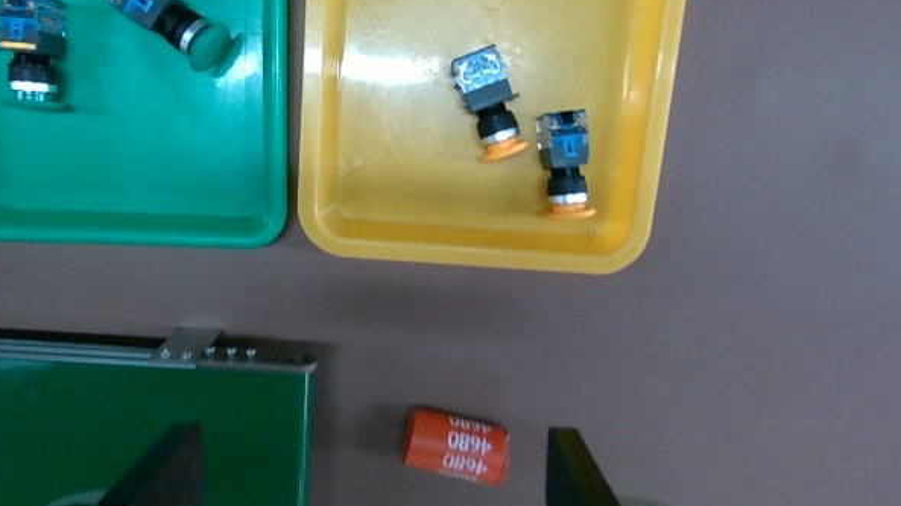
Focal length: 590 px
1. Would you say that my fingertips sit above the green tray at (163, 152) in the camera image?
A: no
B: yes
A
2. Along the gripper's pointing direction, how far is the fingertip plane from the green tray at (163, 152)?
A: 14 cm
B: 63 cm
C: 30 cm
C
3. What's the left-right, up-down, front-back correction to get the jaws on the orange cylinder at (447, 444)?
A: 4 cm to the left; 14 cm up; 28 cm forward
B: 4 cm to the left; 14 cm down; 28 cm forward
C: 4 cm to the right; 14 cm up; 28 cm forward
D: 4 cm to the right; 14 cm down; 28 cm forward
D
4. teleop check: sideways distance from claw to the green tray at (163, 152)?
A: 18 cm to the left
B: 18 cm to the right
A
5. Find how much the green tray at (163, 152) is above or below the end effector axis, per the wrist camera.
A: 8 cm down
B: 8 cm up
B
